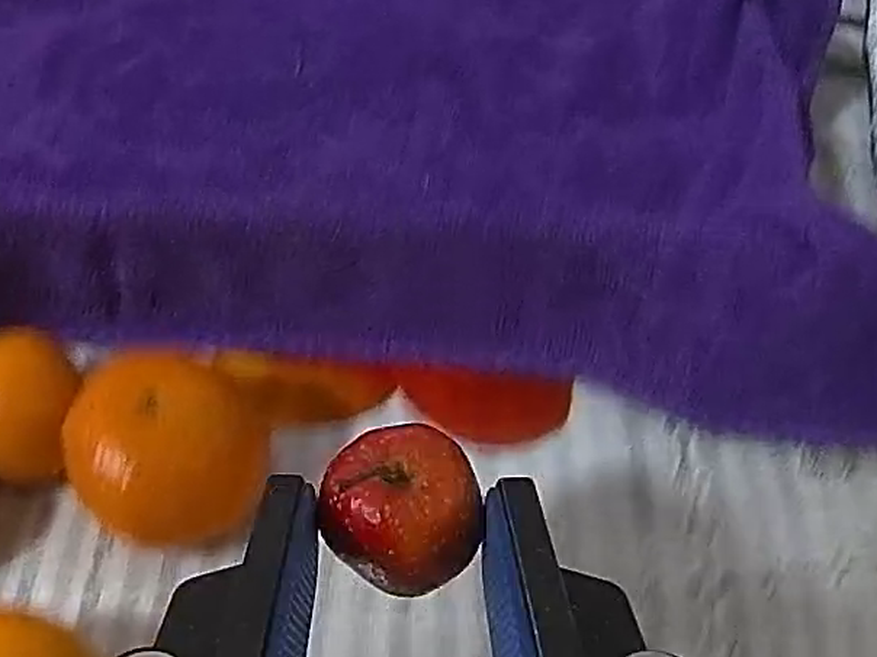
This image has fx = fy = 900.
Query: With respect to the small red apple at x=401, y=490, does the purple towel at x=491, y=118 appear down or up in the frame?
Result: up
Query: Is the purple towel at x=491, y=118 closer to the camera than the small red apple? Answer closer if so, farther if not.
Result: farther
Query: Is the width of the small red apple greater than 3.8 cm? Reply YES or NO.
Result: NO
